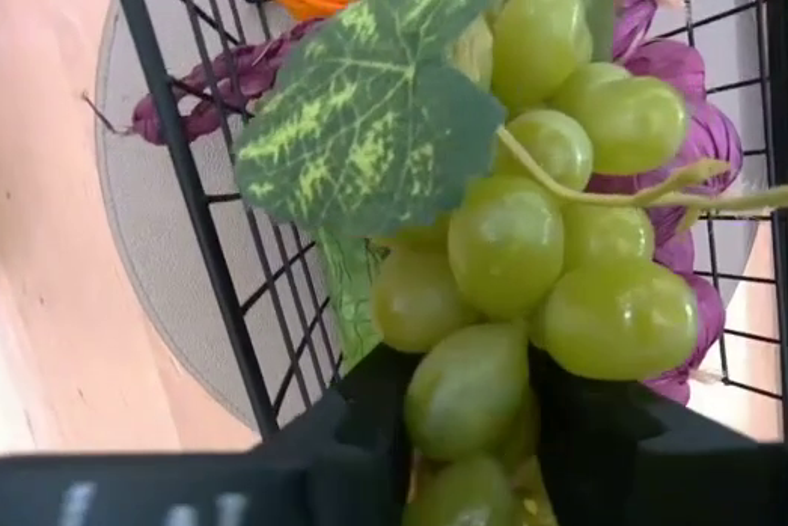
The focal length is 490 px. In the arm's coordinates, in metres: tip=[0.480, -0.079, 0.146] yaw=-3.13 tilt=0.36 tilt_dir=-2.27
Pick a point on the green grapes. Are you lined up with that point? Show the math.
Green grapes: pixel (543, 269)
Spot straight below the gripper: (373, 279)
Gap right in the picture ≈ 0.001 m
Gap up in the picture ≈ 0.021 m
Picture right, in the arm's axes = (cos(yaw), sin(yaw)) = (cos(-3.13), sin(-3.13)) = (-1.000, -0.012)
Picture up, in the arm's axes = (-sin(yaw), cos(yaw)) = (0.012, -1.000)
Move = gap right * picture right + gap up * picture up = 0.001 * (-1.000, -0.012) + 0.021 * (0.012, -1.000) = (-0.001, -0.021) m
Goal = tip + move = (0.480, -0.079) + (-0.001, -0.021) = (0.479, -0.100) m
Distance to move = sqrt((-0.001)^2 + (-0.021)^2) = 0.021 m
Lined up (within 0.02 m)? 0.021 >= 0.02, so no
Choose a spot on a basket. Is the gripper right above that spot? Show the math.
Basket: pixel (225, 284)
Spot straight below the gripper: (373, 279)
Gap right in the picture ≈ -0.055 m
Gap up in the picture ≈ 0.014 m
Picture right, in the arm's axes = (cos(yaw), sin(yaw)) = (cos(-3.13), sin(-3.13)) = (-1.000, -0.012)
Picture up, in the arm's axes = (-sin(yaw), cos(yaw)) = (0.012, -1.000)
Move = gap right * picture right + gap up * picture up = -0.055 * (-1.000, -0.012) + 0.014 * (0.012, -1.000) = (0.055, -0.013) m
Goal = tip + move = (0.480, -0.079) + (0.055, -0.013) = (0.535, -0.092) m
Distance to move = sqrt(0.055^2 + (-0.013)^2) = 0.057 m
Lined up (within 0.02 m)? 0.057 >= 0.02, so no
